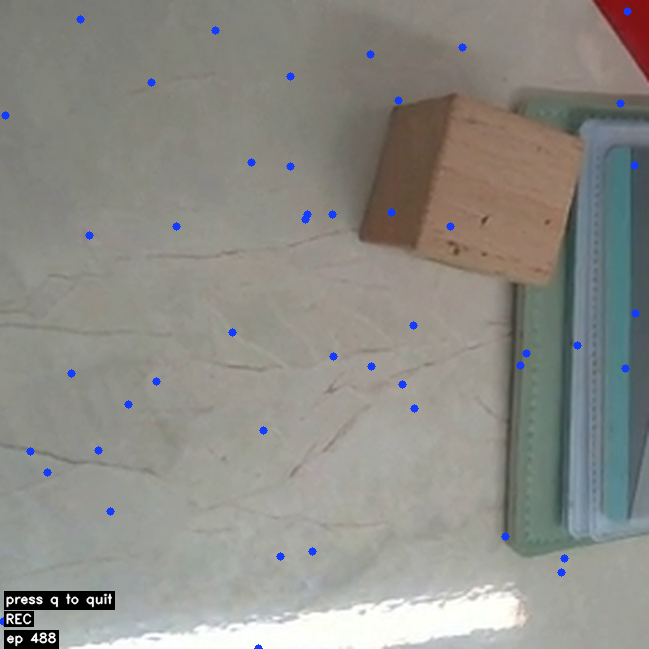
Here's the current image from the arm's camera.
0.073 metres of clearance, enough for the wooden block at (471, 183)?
yes
